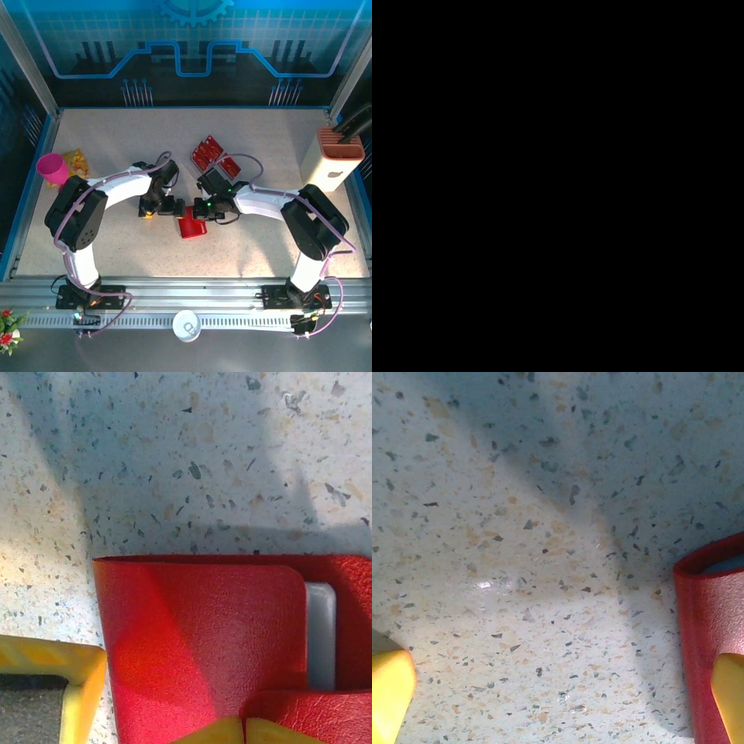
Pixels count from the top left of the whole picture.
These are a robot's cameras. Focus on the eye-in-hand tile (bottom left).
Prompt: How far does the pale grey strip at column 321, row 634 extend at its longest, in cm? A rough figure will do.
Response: around 3 cm

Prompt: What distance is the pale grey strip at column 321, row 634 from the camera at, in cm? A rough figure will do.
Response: around 9 cm

